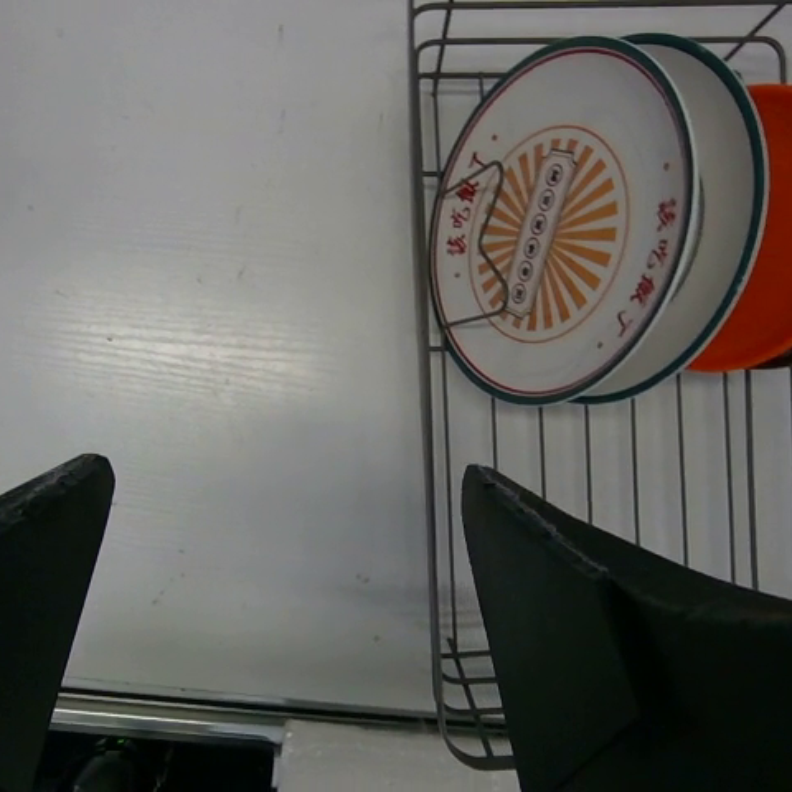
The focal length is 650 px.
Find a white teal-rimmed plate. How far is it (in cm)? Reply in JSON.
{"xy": [566, 207], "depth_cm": 32.2}
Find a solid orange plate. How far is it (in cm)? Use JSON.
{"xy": [791, 292], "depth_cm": 31.6}
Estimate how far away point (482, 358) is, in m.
0.371
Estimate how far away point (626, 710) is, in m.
0.075
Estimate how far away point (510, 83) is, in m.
0.345
